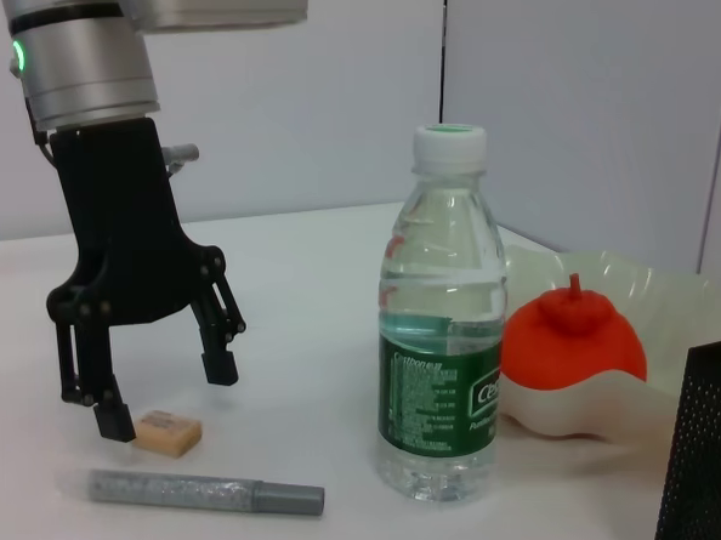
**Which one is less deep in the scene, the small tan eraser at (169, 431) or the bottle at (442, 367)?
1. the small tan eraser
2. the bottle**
2. the bottle

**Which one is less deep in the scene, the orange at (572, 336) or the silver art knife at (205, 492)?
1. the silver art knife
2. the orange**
1. the silver art knife

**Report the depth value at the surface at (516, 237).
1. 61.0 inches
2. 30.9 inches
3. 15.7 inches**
2. 30.9 inches

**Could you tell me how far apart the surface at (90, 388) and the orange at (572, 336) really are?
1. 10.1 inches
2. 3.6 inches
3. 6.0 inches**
1. 10.1 inches

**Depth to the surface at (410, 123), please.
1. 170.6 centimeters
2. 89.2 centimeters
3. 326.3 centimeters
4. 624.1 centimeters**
2. 89.2 centimeters

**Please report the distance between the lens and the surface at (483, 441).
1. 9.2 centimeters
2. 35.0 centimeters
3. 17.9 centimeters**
2. 35.0 centimeters

